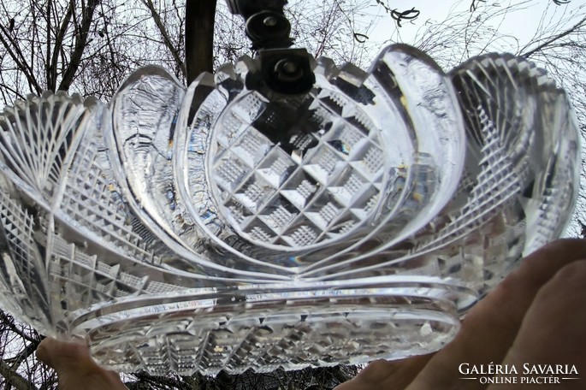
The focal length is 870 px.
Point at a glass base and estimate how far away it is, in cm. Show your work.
Location: (273, 326)
Edges: (88, 339), (475, 298)
Size in pixels = sqrt((475 - 88)**2 + (339 - 298)**2) = 389 px
Physical size ~ 14.1 cm
Depth = focal length * physical size / size in pixels = 870 * 14.1 / 389 = 31.5 cm
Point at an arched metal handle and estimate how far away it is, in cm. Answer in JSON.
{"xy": [239, 0], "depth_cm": 30.1}
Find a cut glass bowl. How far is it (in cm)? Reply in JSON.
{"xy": [265, 208], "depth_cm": 29.9}
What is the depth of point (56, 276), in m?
0.308
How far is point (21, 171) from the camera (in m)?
0.308
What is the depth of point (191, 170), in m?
0.313
